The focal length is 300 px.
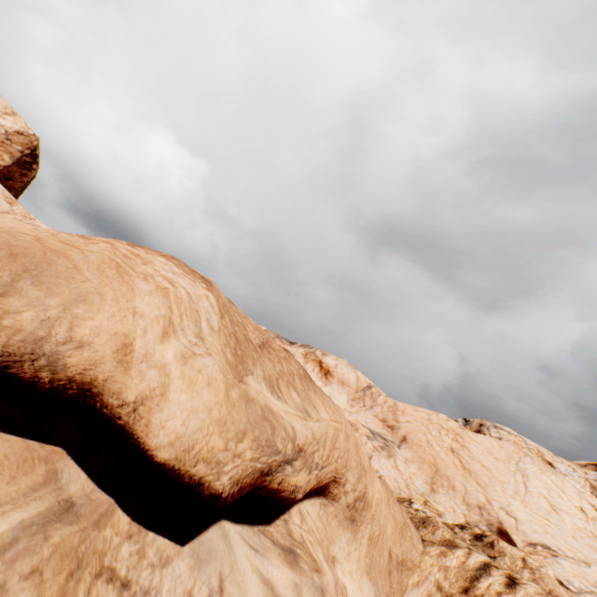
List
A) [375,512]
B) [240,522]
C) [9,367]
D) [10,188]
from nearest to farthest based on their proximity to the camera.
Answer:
[9,367], [240,522], [375,512], [10,188]

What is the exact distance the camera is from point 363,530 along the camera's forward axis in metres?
7.57

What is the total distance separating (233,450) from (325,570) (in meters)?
3.57

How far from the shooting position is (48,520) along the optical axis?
126 inches

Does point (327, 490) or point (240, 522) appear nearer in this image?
point (240, 522)

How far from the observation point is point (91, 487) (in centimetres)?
395

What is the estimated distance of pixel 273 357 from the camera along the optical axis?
700 cm

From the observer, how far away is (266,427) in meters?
4.87

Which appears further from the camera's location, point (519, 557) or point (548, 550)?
point (548, 550)

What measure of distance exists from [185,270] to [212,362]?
2.02m

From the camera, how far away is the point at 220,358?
194 inches

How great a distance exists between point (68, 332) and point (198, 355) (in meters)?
1.61

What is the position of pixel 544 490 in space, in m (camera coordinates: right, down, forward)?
(15.98, 12.46, 19.41)

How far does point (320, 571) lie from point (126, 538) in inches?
143

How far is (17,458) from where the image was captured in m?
3.38

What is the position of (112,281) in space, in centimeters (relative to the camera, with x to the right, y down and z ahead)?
(-253, -23, 405)

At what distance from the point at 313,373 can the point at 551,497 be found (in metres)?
19.9

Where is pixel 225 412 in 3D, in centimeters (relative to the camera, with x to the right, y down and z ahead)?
(-108, 168, 439)

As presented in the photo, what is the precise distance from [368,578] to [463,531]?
7514 mm

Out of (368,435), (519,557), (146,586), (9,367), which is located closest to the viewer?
(9,367)

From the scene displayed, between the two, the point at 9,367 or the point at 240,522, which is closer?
the point at 9,367

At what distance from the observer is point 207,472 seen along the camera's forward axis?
3.98 metres

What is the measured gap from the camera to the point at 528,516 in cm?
1717
